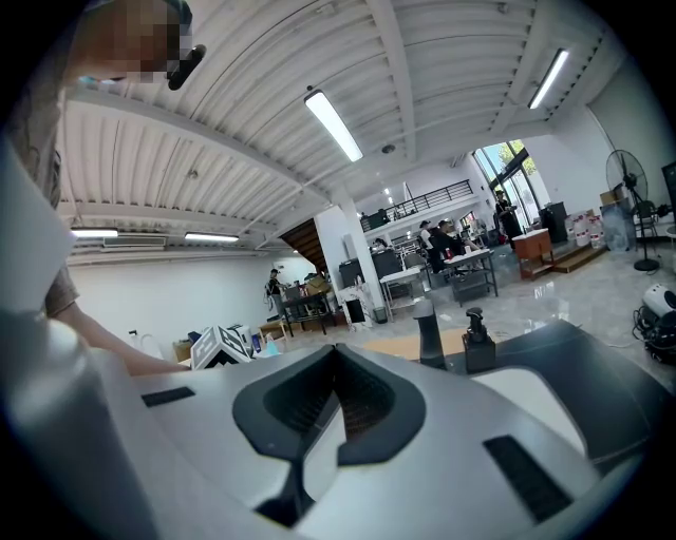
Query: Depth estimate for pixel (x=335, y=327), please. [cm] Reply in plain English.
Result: The camera is 331 centimeters from pixel (x=335, y=327).
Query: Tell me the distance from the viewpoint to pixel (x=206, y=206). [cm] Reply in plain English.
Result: It's roughly 227 centimeters from the lens.
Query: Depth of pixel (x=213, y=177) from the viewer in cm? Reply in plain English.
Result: Roughly 178 centimeters.
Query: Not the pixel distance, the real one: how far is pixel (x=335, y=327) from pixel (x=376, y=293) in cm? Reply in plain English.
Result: Around 116 centimeters, point to point.
